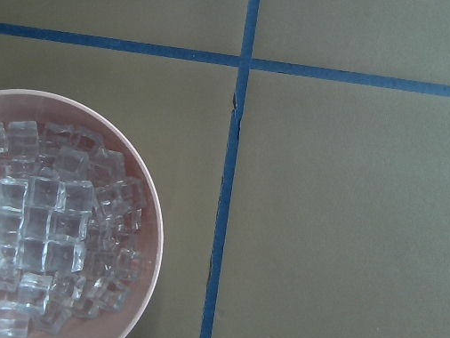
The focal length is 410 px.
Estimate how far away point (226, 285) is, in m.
0.374
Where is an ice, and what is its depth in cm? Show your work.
Pixel: (12, 322)
Opposite edges: (9, 337), (14, 302)
Apparent size = √((14 - 9)² + (337 - 302)²) = 35 px
Physical size ≈ 2.7 cm
Depth = focal length × physical size / apparent size = 410 × 2.7 / 35 = 31.6 cm
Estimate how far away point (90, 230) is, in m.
0.327
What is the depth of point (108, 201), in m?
0.323
